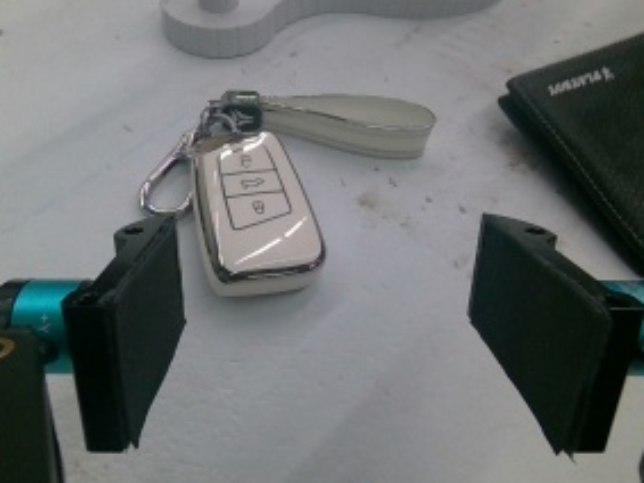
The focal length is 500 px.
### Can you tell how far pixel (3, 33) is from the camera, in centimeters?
23.8

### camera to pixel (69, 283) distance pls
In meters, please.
0.081

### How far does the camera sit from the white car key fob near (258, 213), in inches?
6.6

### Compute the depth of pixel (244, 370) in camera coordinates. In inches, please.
6.1

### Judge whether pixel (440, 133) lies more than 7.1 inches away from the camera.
Yes

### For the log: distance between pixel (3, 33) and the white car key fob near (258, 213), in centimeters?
18.4

